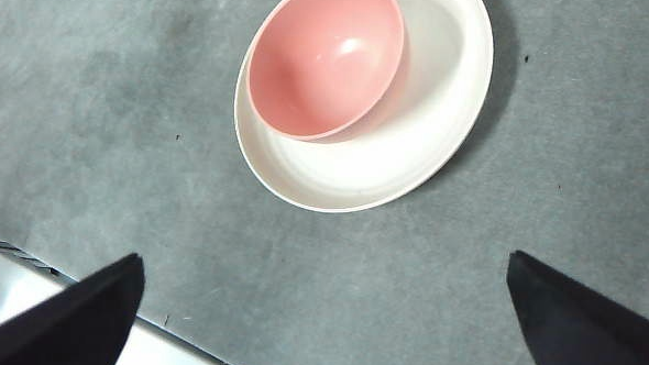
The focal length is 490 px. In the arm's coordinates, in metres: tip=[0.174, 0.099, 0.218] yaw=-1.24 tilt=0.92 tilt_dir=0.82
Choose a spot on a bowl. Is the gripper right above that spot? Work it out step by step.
Bowl: at (328, 52)
Going straight down, the gripper lands at: (508, 324)
Gap right in the picture ~ -0.104 m
Gap up in the picture ~ 0.204 m
Picture right, in the arm's axes = (cos(yaw), sin(yaw)) = (cos(-1.24), sin(-1.24)) = (0.325, -0.946)
Picture up, in the arm's axes = (-sin(yaw), cos(yaw)) = (0.946, 0.325)
Move = gap right * picture right + gap up * picture up = -0.104 * (0.325, -0.946) + 0.204 * (0.946, 0.325) = (0.159, 0.165) m
New position = tip + move = (0.174, 0.099) + (0.159, 0.165) = (0.333, 0.264) m
Distance to move = sqrt(0.159**2 + 0.165**2) = 0.229 m
Lined up (within 0.02 m)? 0.229 >= 0.02, so no
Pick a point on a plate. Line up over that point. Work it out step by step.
Plate: at (356, 172)
Going straight down, the gripper lands at: (508, 324)
Gap right in the picture ~ -0.085 m
Gap up in the picture ~ 0.102 m
Picture right, in the arm's axes = (cos(yaw), sin(yaw)) = (cos(-1.24), sin(-1.24)) = (0.325, -0.946)
Picture up, in the arm's axes = (-sin(yaw), cos(yaw)) = (0.946, 0.325)
Move = gap right * picture right + gap up * picture up = -0.085 * (0.325, -0.946) + 0.102 * (0.946, 0.325) = (0.069, 0.114) m
New position = tip + move = (0.174, 0.099) + (0.069, 0.114) = (0.243, 0.213) m
Distance to move = sqrt(0.069**2 + 0.114**2) = 0.133 m
Already lined up (within 0.02 m)? 0.133 >= 0.02, so no
